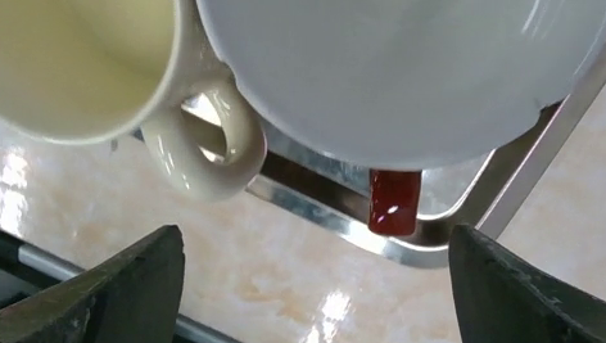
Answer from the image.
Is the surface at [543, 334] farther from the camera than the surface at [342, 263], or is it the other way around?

the surface at [342, 263]

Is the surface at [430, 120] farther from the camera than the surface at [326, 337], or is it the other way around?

the surface at [326, 337]

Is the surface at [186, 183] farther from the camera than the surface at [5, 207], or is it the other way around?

the surface at [5, 207]

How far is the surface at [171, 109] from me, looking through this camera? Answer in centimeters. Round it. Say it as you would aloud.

nineteen centimetres

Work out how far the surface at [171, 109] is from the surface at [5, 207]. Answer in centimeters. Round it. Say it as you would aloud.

eighteen centimetres

